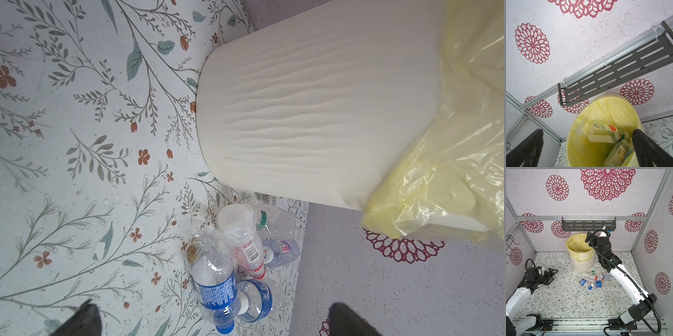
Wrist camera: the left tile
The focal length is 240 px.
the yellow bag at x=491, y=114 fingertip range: 21.8 centimeters.
